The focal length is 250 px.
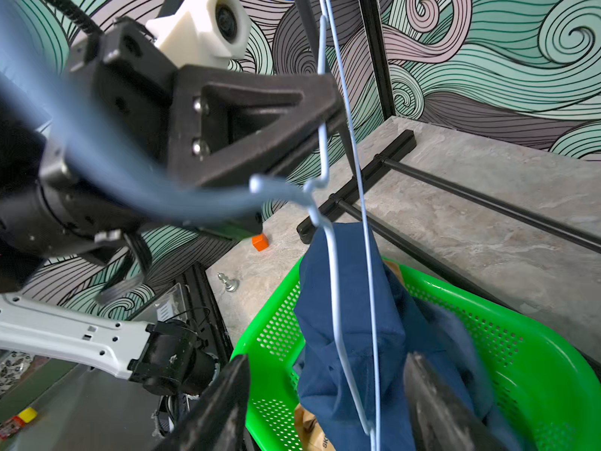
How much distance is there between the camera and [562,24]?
371 millimetres

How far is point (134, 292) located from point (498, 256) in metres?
0.808

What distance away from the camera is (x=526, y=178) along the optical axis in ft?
1.508

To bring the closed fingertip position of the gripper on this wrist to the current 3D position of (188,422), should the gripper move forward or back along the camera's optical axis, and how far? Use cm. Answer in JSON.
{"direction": "back", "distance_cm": 2.3}

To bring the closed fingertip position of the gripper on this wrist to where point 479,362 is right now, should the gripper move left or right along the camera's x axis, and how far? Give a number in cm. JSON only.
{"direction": "right", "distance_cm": 18.9}

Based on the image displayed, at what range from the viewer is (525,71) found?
1.466 feet

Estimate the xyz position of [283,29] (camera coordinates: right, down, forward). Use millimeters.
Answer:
(-36, -407, 564)

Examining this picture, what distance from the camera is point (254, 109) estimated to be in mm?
136

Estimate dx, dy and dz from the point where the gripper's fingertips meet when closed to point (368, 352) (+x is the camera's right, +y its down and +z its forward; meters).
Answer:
(0.056, 0.061, 0.139)

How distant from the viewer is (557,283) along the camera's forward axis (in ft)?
1.120

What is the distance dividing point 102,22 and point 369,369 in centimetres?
61.5

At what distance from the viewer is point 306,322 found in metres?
0.319

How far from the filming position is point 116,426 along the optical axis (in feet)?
1.652

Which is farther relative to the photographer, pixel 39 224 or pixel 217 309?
pixel 217 309

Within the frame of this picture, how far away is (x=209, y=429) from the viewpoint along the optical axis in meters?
0.076

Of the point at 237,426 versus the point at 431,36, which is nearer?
the point at 237,426

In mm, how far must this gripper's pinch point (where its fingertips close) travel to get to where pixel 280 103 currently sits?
113

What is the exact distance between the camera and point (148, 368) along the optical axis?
37.7 cm

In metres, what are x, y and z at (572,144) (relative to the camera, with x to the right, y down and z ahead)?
(0.532, -0.148, 0.447)

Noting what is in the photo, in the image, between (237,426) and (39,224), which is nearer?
(237,426)

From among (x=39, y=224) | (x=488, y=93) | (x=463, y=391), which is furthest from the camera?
(x=488, y=93)

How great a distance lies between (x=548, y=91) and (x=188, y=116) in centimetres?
63.6

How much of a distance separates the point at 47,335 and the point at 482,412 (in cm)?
51.5

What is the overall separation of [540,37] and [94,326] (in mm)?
823

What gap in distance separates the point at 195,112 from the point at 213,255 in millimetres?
658

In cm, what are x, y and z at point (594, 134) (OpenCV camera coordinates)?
(53.6, -15.4, 41.2)

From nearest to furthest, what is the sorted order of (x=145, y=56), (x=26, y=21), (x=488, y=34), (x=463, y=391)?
(x=145, y=56) → (x=463, y=391) → (x=26, y=21) → (x=488, y=34)
